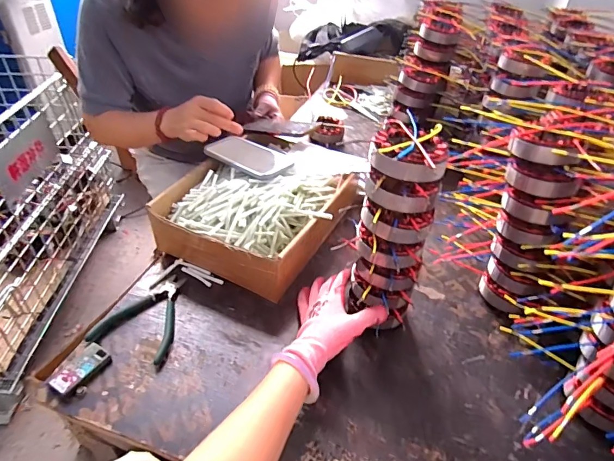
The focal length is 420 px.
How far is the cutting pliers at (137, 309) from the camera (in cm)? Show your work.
Edge pixels: (184, 281), (153, 365)
Actual size across the view ≈ 12.8 cm
Size in pixels = √((184 - 153)² + (365 - 281)²) = 90 px
Distance = focal length × actual size / size in pixels = 420 × 12.8 / 90 = 59.7 cm
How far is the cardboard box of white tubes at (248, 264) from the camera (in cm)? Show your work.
Edge pixels: (147, 205), (353, 205)
Actual size across the view ≈ 35.0 cm
Size in pixels = 353 - 147 = 206 px
Distance = focal length × actual size / size in pixels = 420 × 35.0 / 206 = 71.4 cm
